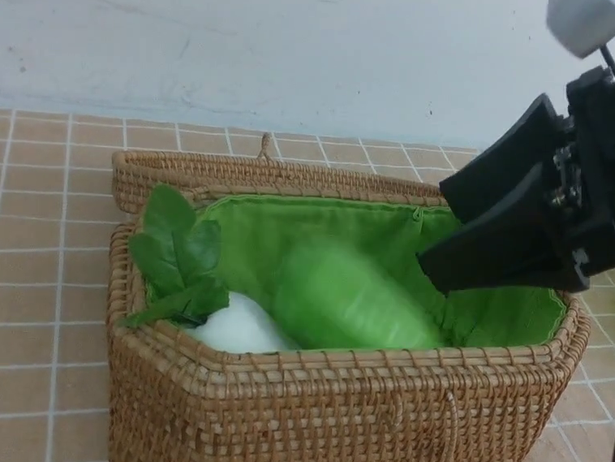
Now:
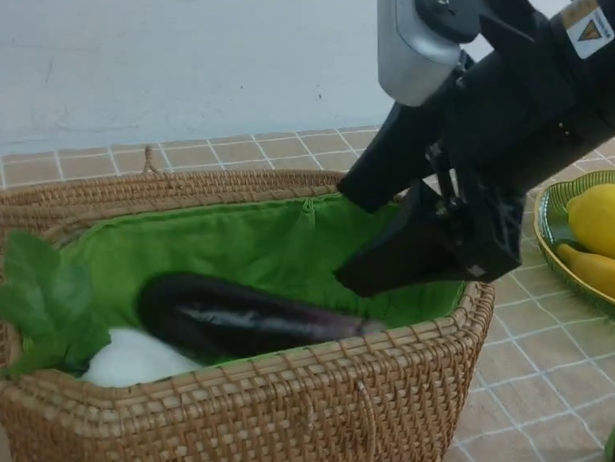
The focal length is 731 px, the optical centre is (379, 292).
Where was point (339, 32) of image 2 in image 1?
[462, 54]
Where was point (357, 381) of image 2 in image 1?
[447, 391]
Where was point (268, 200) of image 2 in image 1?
[382, 202]
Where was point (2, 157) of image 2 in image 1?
[126, 120]
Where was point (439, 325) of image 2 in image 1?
[534, 352]
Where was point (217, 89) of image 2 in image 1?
[336, 90]
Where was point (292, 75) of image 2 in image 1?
[409, 88]
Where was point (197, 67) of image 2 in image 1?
[321, 66]
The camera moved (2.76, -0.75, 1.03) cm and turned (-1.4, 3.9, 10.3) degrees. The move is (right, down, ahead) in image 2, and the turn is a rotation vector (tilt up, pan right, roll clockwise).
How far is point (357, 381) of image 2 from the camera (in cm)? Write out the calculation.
In image 1: (447, 391)
Lens distortion: small
Without the rotation = (447, 391) rotated by (1.4, -3.9, -10.3) degrees = (412, 363)
Parallax in x = 412 - 357 = 55 px
Pixels from centre = 412 - 379 = 33 px
Depth = (focal length × move right - pixels from centre × move ahead) / parallax = (731 × 2.76 - 33 × 1.03) / 55 = (2017.56 - 33.99) / 55 = 1983.57 / 55 = 36.1 cm
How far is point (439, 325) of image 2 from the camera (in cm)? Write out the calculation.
In image 1: (534, 352)
Lens distortion: small
Without the rotation = (534, 352) rotated by (1.4, -3.9, -10.3) degrees = (489, 310)
Parallax in x = 489 - 439 = 50 px
Pixels from centre = 489 - 379 = 110 px
Depth = (focal length × move right - pixels from centre × move ahead) / parallax = (731 × 2.76 - 110 × 1.03) / 50 = (2017.56 - 113.3) / 50 = 1904.26 / 50 = 38.1 cm
